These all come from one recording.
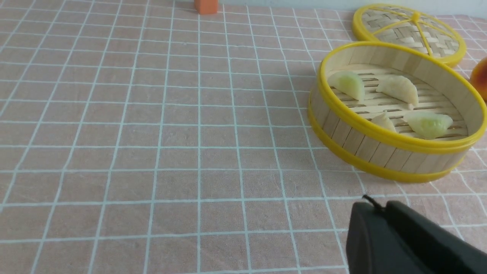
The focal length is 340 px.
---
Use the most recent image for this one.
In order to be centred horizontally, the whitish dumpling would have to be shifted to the left.
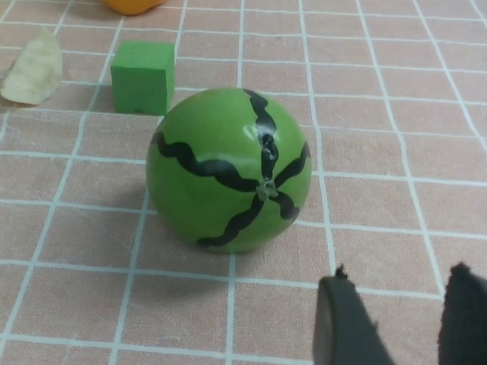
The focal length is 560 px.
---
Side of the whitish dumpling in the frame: left.
